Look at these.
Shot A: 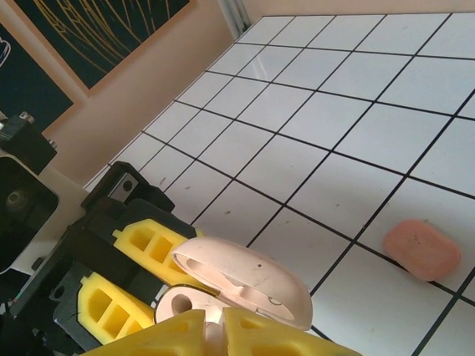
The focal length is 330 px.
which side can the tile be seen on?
right
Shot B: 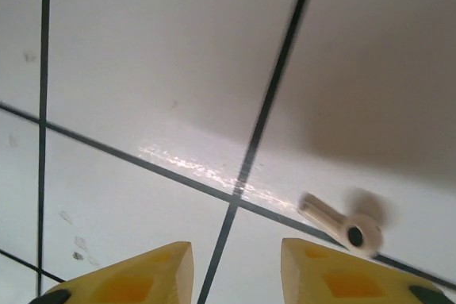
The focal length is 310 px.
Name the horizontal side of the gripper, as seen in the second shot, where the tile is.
left
